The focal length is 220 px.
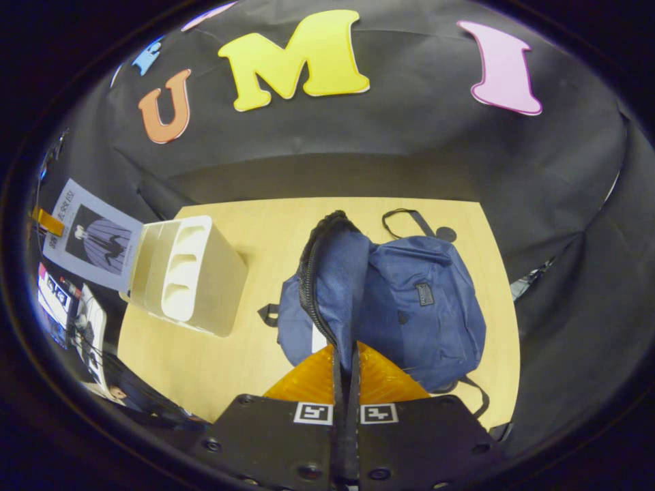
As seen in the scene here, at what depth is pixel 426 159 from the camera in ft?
1.696

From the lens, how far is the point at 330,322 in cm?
13.2

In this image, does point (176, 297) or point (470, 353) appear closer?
point (470, 353)

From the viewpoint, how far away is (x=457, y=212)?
0.598 meters

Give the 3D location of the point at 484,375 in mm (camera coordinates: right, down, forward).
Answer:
(315, 291, 295)

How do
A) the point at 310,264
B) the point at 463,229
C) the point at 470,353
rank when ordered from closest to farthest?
the point at 310,264 < the point at 470,353 < the point at 463,229

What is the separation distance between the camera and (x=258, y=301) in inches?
20.86

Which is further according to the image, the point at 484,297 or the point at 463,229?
the point at 463,229

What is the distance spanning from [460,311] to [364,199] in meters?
0.482

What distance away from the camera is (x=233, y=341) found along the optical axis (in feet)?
1.528

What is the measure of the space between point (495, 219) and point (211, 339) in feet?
3.156

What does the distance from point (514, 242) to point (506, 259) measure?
13.2 cm

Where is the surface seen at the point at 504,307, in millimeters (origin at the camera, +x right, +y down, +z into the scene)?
(409, 152, 382)

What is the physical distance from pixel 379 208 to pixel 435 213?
0.173 m

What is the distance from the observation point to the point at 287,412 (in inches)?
2.30

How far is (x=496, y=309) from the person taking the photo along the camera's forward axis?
38.5 centimetres

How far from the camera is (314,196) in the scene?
74.0cm

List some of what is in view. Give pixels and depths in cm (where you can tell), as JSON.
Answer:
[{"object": "shelf", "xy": [188, 277]}, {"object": "bag", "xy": [421, 314], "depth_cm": 36.8}]
